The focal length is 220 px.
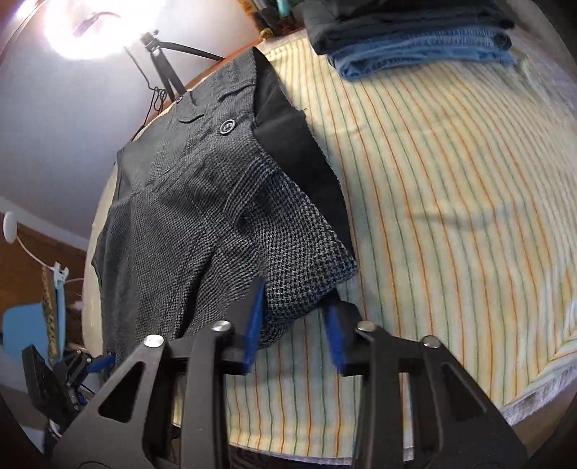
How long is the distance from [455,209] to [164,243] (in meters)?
0.227

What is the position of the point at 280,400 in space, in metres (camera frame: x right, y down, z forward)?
(-0.005, 0.108, 0.109)

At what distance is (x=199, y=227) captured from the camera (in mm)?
166

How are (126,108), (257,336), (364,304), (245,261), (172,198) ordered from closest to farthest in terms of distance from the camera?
1. (257,336)
2. (364,304)
3. (245,261)
4. (172,198)
5. (126,108)

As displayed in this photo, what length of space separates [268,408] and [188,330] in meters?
0.079

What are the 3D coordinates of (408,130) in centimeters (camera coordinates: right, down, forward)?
(8.7, -7.1, 13.2)

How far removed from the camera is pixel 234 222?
14.4cm

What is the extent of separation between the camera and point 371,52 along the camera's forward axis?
0.146m

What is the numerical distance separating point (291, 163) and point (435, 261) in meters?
0.098

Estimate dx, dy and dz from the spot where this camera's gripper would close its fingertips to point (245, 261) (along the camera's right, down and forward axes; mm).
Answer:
(-28, -16, 6)

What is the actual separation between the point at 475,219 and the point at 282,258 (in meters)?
0.114

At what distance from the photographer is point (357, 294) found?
0.377 feet

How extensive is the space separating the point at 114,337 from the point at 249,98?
1.047 feet

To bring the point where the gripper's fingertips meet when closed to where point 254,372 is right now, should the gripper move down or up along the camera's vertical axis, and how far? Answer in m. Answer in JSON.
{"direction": "down", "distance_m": 0.058}

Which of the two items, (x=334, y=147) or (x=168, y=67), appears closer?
(x=334, y=147)

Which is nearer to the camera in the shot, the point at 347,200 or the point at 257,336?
the point at 257,336

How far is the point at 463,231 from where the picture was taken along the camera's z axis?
97mm

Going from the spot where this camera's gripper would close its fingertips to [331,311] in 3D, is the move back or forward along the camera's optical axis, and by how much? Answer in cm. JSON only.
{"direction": "back", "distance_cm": 3.9}

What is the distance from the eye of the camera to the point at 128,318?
179 millimetres

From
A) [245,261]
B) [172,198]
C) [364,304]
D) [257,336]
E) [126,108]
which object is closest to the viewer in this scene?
[257,336]

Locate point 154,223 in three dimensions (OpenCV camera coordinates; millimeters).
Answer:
(-133, -6, 194)

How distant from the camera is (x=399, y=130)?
0.135 m

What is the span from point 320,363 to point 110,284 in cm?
27.6

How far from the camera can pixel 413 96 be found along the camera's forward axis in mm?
138

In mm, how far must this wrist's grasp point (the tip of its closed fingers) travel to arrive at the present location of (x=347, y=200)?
66

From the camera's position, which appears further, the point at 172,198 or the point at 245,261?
the point at 172,198

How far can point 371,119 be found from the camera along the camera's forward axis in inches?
5.87
